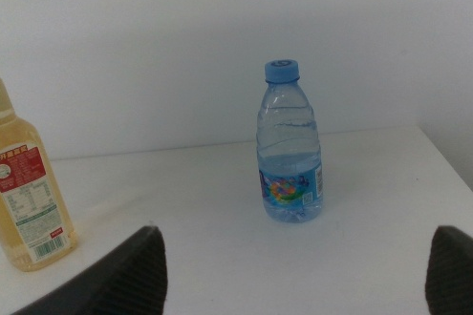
Robot, how far forward along the gripper's pointing direction is the bottle near <288, 135> from your fingertips? 11.2 in
What is the depth gap between the gripper fingertips and the blue cap near <281, 68>, along the approach direction only? 11.4 in
